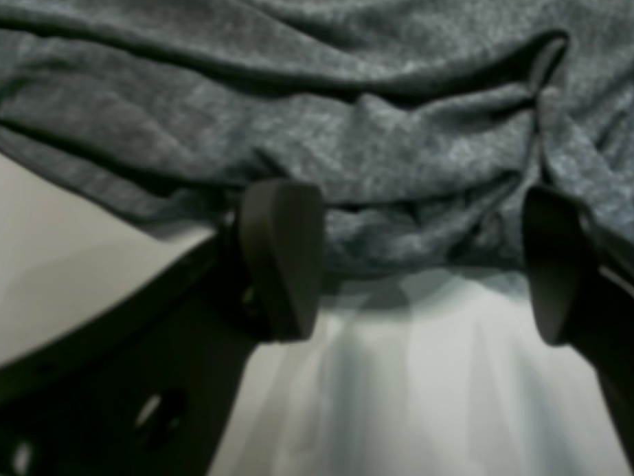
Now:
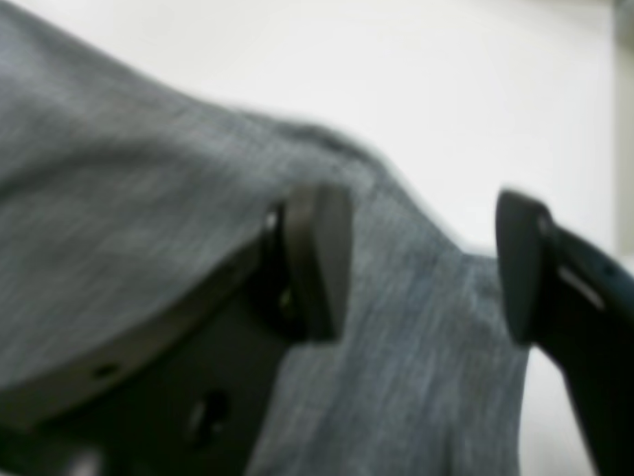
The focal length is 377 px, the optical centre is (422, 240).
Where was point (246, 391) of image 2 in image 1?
on the gripper
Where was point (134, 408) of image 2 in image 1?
on the gripper
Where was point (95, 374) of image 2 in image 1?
on the gripper
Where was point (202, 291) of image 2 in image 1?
on the gripper
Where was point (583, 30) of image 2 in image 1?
out of view
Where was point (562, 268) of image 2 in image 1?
on the gripper
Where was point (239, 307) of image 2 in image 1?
on the gripper
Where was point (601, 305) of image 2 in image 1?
on the gripper
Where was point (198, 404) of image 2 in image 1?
on the gripper
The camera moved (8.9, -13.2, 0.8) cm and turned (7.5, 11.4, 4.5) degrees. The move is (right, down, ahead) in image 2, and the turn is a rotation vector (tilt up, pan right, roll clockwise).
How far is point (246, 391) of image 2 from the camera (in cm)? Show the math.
In image 1: it moves with the camera, so can't triangulate
Depth ≈ 7.7 cm
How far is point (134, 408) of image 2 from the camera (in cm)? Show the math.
In image 1: it moves with the camera, so can't triangulate
Depth ≈ 5.2 cm
